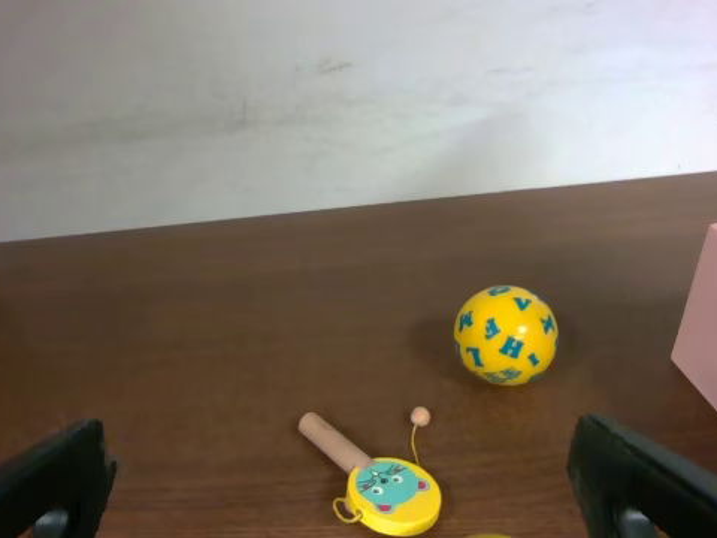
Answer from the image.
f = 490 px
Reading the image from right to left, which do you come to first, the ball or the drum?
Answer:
The ball.
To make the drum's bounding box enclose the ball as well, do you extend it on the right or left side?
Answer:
Right.
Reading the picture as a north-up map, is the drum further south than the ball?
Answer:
Yes.
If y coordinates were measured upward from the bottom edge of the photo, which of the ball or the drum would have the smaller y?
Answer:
The drum.
